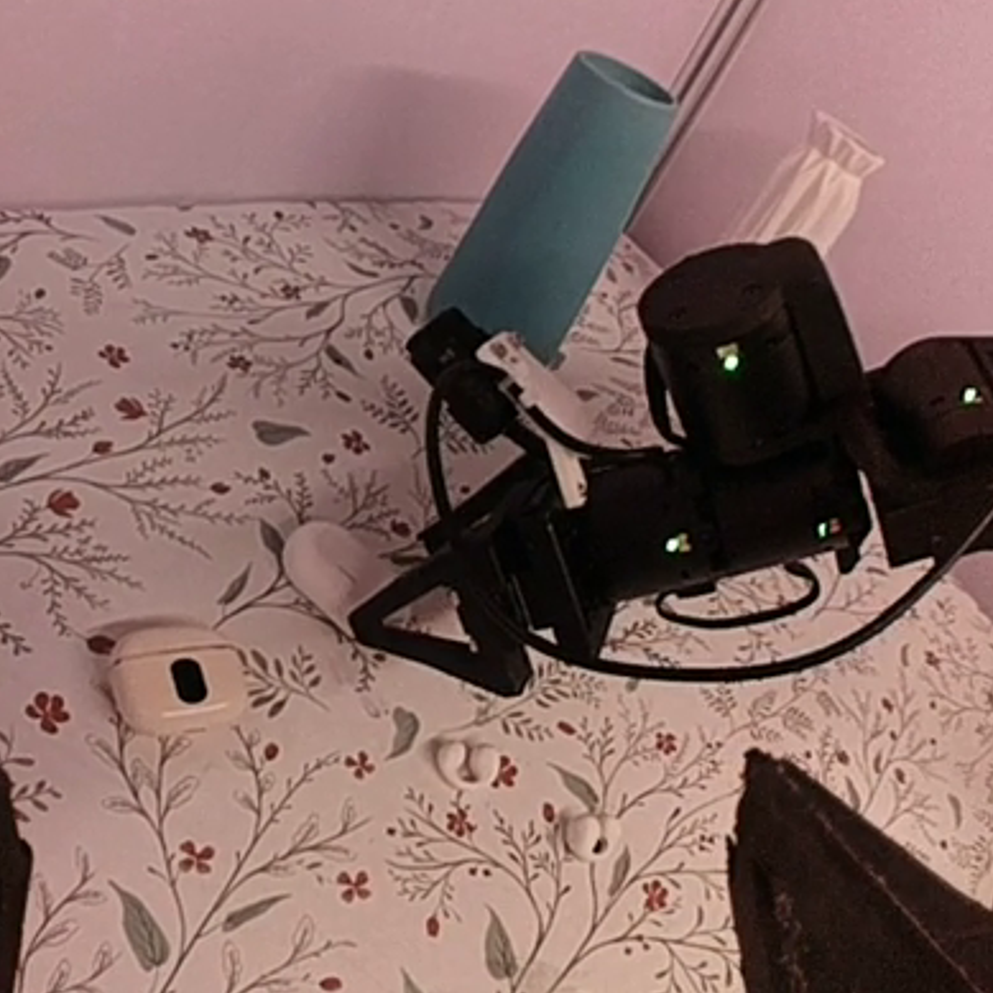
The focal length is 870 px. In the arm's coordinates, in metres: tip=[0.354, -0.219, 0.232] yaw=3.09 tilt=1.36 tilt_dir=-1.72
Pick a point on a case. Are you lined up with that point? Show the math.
Case: pixel (325, 557)
Where the gripper would land if it went straight down: below the picture
Offset right in the picture ≈ 0.057 m
Offset up in the picture ≈ 0.212 m
Picture right, in the arm's axes = (cos(yaw), sin(yaw)) = (cos(3.09), sin(3.09)) = (-0.999, 0.052)
Picture up, in the arm's axes = (-sin(yaw), cos(yaw)) = (-0.052, -0.999)
Move = offset right · picture right + offset up · picture up = 0.057 · (-0.999, 0.052) + 0.212 · (-0.052, -0.999) = (-0.068, -0.209) m
Target = tip + move = (0.354, -0.219) + (-0.068, -0.209) = (0.286, -0.428) m
Length of the move = √((-0.068)² + (-0.209)²) = 0.220 m
Lined up (within 0.02 m)? 0.220 ≥ 0.02, so no
